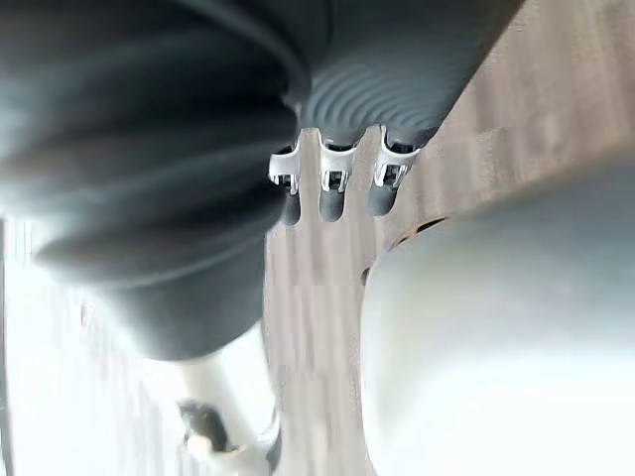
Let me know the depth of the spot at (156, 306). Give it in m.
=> 0.057 m.
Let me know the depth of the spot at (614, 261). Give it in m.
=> 0.094 m.
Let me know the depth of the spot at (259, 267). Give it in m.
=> 0.069 m.
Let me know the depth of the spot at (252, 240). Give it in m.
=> 0.063 m.
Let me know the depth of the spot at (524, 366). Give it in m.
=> 0.105 m.
